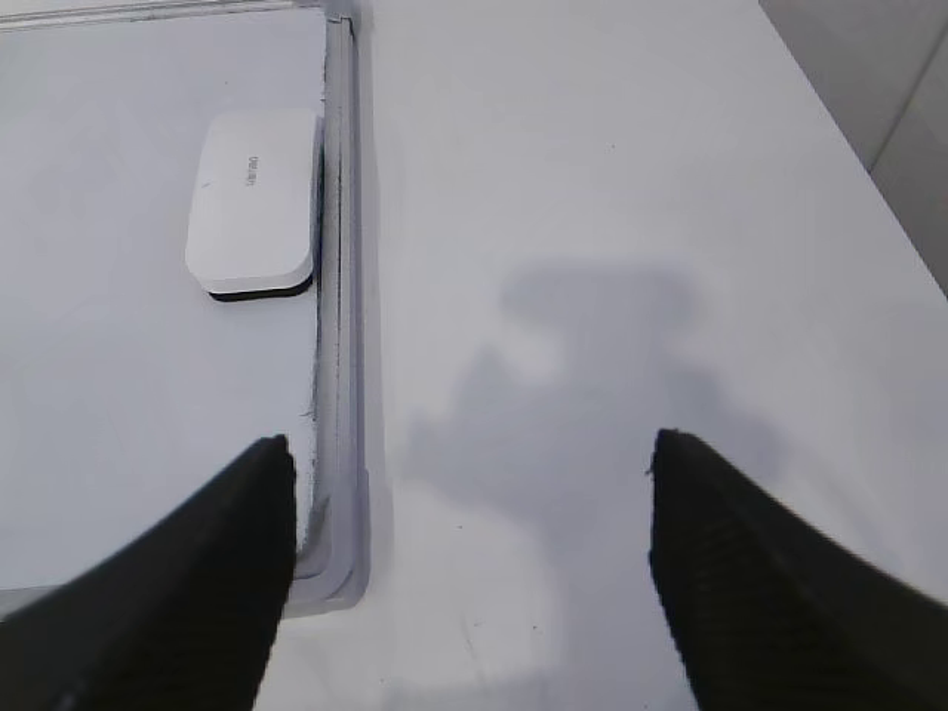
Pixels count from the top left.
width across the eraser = 0.06 m
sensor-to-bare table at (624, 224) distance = 0.42 m
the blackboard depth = 0.29 m
